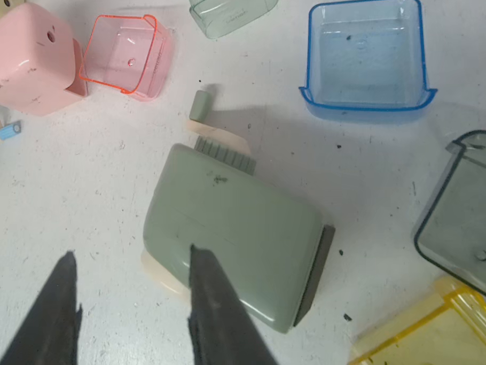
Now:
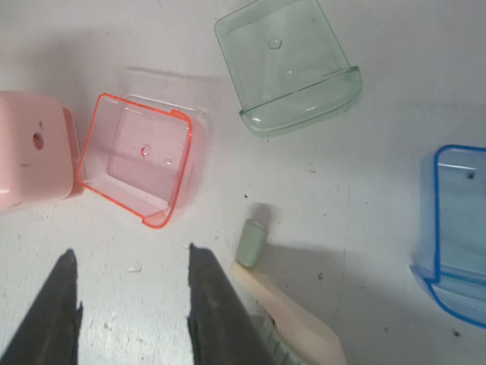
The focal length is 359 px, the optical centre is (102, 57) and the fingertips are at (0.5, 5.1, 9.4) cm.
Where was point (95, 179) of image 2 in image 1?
[93, 77]
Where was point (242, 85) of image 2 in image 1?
out of view
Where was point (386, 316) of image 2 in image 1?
[293, 144]
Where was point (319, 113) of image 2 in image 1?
[244, 5]
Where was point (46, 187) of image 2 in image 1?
[55, 67]
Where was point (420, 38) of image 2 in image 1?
out of view
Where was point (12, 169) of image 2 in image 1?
[31, 45]
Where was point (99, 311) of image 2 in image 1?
[92, 182]
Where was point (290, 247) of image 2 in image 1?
[229, 110]
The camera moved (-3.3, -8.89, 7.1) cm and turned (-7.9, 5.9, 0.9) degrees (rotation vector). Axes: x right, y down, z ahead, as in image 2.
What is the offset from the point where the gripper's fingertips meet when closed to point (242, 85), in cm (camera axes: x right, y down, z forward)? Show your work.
In image 1: out of view, so can't triangulate
Depth ≈ 19.4 cm
Right of the camera = (x − centre x) × depth ÷ focal length = (242 − 102) × 19.4 ÷ 359 = 7.6 cm
Down from the camera = (y − centre y) × depth ÷ focal length = (85 − 57) × 19.4 ÷ 359 = 1.5 cm
From the fingertips = (right, down, depth) − fingertips = (7.6, 1.5, 19.4) − (0.5, 5.1, 9.4) = (7.1, -3.6, 10.0) cm
Between the fingers? no
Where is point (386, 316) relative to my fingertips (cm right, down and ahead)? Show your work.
In image 1: (293, 144)
Lens distortion: small
Corrected for the turn = (293, 144) rotated by (7.9, -5.9, -0.9) degrees = (245, 88)
Disparity in y = 88 − 316 = -228 px
Pixels from centre = 88 − 57 = 31 px
Depth = (focal length × move down − pixels from centre × move ahead) ÷ disparity = (359 × (-8.89) − 31 × 7.1) ÷ (-228) = (-3191.51 − 220.1) ÷ (-228) = -3411.61 ÷ (-228) = 15.0 cm
Right of the camera ≈ 11.8 cm
Down from the camera ≈ 10.1 cm
From the fingertips = (right, down, depth) − fingertips = (11.8, 10.1, 15.0) − (0.5, 5.1, 9.4) = (11.3, 5.0, 5.6) cm
Between the fingers? no
